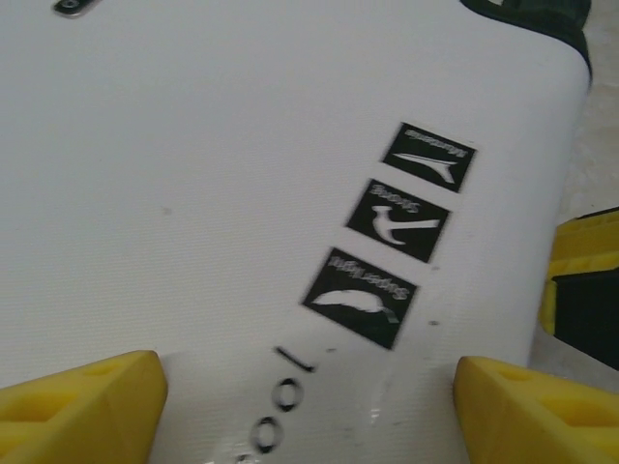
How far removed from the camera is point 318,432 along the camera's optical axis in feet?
0.34

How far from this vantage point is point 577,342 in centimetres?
19.7

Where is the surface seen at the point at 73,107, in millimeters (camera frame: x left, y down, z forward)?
(84, -46, 137)

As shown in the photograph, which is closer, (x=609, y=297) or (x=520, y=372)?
(x=520, y=372)

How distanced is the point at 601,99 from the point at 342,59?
0.44 meters

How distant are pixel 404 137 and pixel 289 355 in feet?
0.29

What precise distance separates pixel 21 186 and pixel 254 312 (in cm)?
8.9

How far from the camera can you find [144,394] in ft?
0.28

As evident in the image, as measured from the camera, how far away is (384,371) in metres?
0.11

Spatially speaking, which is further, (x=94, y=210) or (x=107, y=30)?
(x=107, y=30)

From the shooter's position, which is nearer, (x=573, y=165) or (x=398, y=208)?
(x=398, y=208)

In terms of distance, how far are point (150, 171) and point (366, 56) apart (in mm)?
99

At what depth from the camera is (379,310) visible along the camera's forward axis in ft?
0.38

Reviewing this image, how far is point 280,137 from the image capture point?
13.9 cm

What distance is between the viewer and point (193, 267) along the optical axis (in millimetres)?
119

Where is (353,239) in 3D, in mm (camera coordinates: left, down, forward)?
(-17, 1, 125)

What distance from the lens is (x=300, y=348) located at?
11.2cm

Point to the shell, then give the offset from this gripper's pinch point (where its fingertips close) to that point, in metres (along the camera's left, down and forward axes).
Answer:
(193, 173), offset (0.038, -0.056, 0.037)
